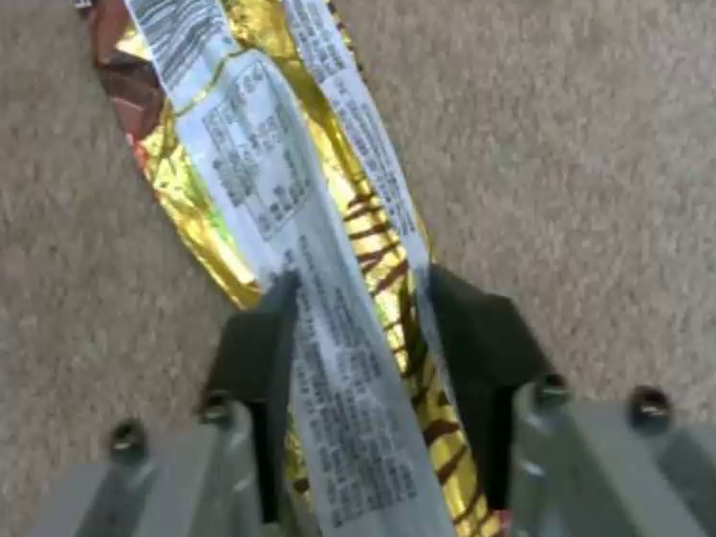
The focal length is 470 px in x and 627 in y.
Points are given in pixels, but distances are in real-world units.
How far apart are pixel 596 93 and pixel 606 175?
0.020 m

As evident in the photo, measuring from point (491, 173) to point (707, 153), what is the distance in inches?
2.81

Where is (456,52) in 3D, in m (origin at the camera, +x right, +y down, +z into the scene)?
(0.030, -0.049, 0.143)

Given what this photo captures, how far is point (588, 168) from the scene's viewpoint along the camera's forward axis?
5.64 inches

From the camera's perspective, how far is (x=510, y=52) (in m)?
0.146

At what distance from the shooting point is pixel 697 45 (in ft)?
0.520

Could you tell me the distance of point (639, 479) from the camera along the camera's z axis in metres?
0.064

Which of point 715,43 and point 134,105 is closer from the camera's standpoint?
point 134,105

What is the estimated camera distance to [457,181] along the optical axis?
0.138 metres

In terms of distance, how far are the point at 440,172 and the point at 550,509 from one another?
7.7 cm

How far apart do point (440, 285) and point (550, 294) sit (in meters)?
0.039

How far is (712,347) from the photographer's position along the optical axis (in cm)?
14.0

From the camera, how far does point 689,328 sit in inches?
5.50

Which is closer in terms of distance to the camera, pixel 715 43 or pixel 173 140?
pixel 173 140

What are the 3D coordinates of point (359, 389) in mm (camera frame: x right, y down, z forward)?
(0, 22, 114)

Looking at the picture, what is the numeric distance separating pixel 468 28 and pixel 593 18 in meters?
0.043

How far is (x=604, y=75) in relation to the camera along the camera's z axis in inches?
5.91

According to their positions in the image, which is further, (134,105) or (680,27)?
(680,27)

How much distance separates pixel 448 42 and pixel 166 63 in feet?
0.277

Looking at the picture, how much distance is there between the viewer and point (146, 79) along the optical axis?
0.133 metres

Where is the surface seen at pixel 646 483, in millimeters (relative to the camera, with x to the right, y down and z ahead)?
(37, 21, 63)
